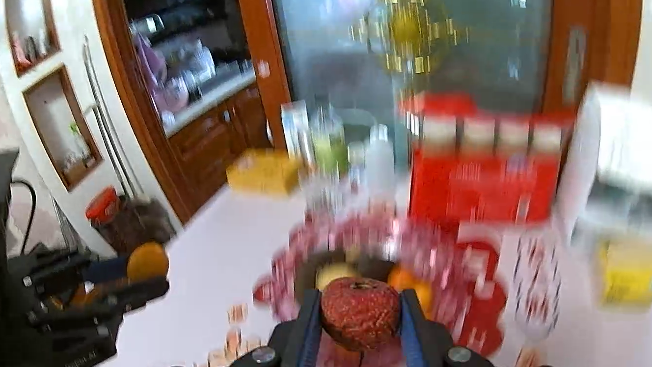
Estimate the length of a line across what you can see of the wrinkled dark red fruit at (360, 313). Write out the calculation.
Real span ≈ 2.9 cm
Edges: (360, 277), (360, 351)
Span in pixels = 351 - 277 = 74 px
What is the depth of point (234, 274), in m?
0.52
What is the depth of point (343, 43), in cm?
59.1
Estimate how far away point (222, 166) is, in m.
1.58
